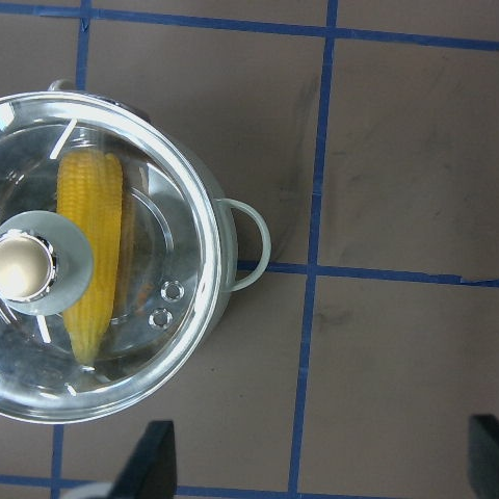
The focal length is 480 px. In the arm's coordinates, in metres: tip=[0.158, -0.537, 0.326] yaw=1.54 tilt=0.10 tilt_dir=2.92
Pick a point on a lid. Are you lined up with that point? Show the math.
Lid: at (84, 255)
Where the gripper would land: (289, 310)
Gap right in the picture ≈ -0.139 m
Gap up in the picture ≈ 0.059 m
Picture right, in the arm's axes = (cos(yaw), sin(yaw)) = (cos(1.54), sin(1.54)) = (0.031, 1.000)
Picture up, in the arm's axes = (-sin(yaw), cos(yaw)) = (-1.000, 0.031)
Move = gap right · picture right + gap up · picture up = -0.139 · (0.031, 1.000) + 0.059 · (-1.000, 0.031) = (-0.063, -0.137) m
Target = tip + move = (0.158, -0.537) + (-0.063, -0.137) = (0.095, -0.674) m
Distance to move = √((-0.063)² + (-0.137)²) = 0.151 m
Lined up (within 0.02 m)? 0.151 ≥ 0.02, so no
